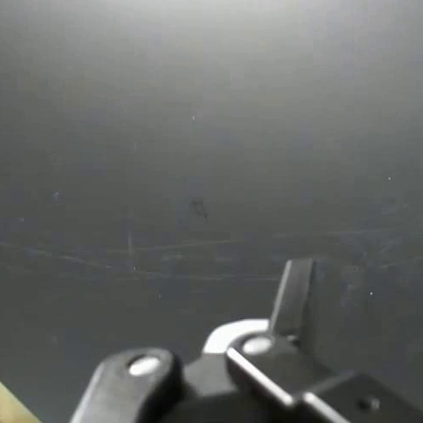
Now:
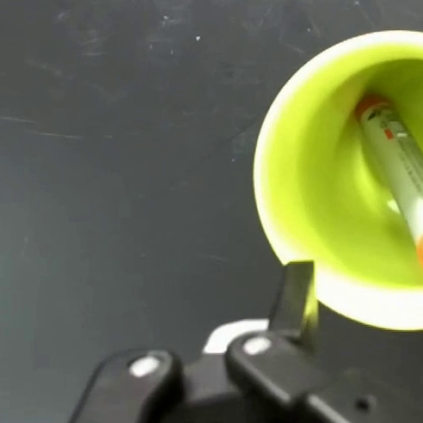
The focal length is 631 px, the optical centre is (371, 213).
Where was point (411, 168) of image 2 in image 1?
out of view
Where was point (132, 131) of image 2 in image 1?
[340, 357]
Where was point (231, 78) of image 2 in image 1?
[396, 313]
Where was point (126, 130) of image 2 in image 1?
[336, 357]
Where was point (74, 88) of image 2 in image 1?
hidden
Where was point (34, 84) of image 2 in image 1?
hidden
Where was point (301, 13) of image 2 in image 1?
out of view
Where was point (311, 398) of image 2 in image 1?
on the gripper
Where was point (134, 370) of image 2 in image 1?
on the gripper
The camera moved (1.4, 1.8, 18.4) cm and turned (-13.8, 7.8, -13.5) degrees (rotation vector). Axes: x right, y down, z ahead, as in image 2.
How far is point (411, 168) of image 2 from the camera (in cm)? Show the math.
Same point in image 1: out of view, so can't triangulate
Depth ≈ 20.3 cm
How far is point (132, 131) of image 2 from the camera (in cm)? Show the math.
Same point in image 1: (340, 357)
Lens distortion: small
Corrected for the turn = (340, 357) rotated by (13.8, -7.8, 13.5) degrees = (240, 184)
Parallax in x = 240 - 132 = 108 px
Pixels from centre = 240 - 371 = -131 px
Depth = (focal length · move right - pixels from centre · move ahead) / parallax = (631 · 1.4 - (-131) · 18.4) / 108 = (883.4 - (-2410.4)) / 108 = 3293.8 / 108 = 30.5 cm
